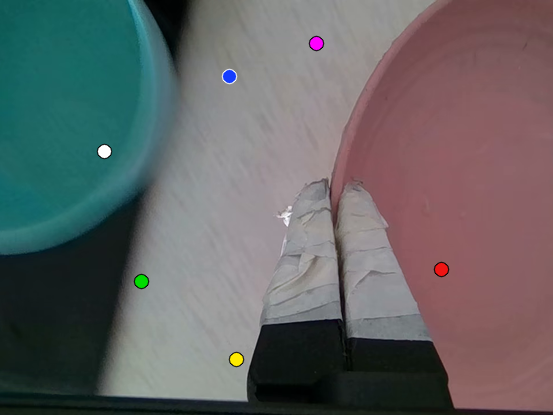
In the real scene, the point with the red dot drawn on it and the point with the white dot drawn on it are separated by 17.8 cm, point to point.
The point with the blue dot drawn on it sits 18.3 cm from the camera.
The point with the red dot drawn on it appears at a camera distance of 18.2 cm.
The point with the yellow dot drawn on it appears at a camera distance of 20.4 cm.
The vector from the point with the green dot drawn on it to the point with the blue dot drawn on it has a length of 11.3 cm.
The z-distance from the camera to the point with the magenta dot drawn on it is 18.1 cm.
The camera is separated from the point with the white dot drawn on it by 19.0 cm.
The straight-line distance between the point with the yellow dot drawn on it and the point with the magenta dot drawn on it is 17.0 cm.
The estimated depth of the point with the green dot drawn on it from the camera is 19.7 cm.
